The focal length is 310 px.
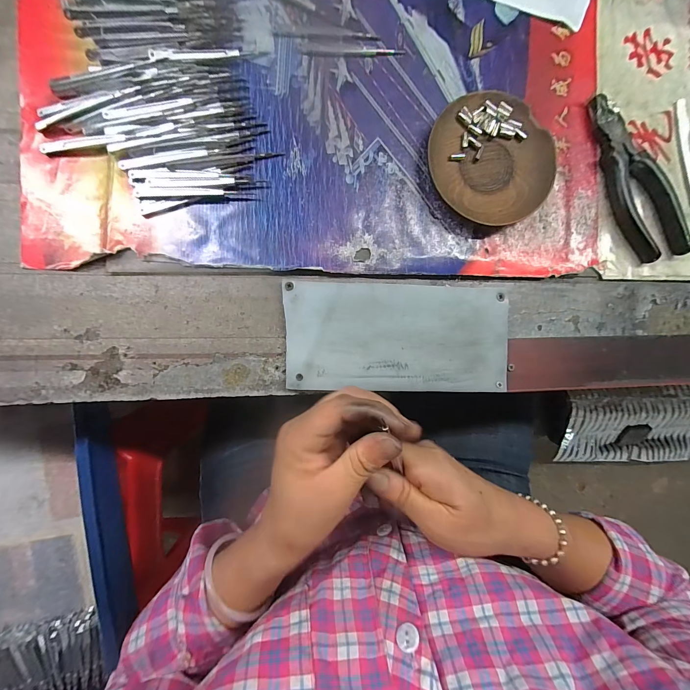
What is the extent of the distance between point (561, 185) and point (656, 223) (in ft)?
0.354

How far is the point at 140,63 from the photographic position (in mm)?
238

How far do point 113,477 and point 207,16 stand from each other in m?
0.488

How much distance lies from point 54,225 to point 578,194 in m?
0.461

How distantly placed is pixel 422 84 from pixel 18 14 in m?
0.332

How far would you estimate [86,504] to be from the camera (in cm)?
33.8

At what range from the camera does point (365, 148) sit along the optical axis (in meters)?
0.280

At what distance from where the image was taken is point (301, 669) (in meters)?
0.183

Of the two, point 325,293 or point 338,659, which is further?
point 325,293

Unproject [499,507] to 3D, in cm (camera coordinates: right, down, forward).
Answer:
(10.7, 11.3, 21.8)

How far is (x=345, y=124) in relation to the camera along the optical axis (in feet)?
0.912

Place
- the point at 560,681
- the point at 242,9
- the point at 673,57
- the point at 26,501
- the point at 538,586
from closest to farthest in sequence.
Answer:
the point at 560,681
the point at 538,586
the point at 242,9
the point at 673,57
the point at 26,501

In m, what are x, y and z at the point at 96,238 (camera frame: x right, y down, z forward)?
(-0.201, -0.086, 0.251)

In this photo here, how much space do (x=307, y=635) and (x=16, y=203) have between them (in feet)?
1.263

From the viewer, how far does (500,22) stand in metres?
0.292

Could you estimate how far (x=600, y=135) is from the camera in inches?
11.75

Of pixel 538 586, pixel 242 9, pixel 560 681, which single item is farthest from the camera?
pixel 242 9

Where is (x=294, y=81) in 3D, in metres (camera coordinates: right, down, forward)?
(-0.044, -0.229, 0.273)

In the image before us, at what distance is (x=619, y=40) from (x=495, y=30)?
0.126 meters

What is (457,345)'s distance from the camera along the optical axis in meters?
0.283

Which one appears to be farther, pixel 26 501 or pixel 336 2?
pixel 26 501

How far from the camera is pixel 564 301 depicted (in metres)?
0.302

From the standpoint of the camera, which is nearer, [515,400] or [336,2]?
[336,2]
